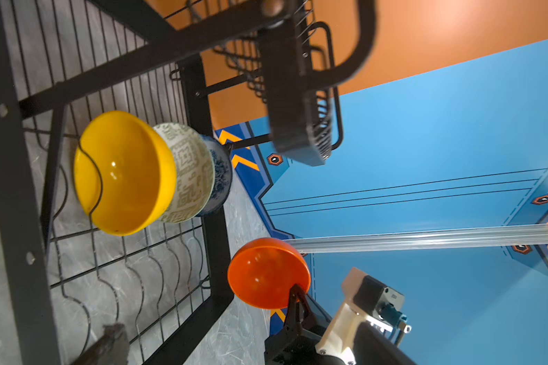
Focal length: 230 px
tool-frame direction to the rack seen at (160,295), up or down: down
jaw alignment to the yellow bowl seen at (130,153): 116 millimetres left, 22 millimetres up
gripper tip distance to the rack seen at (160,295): 286 millimetres
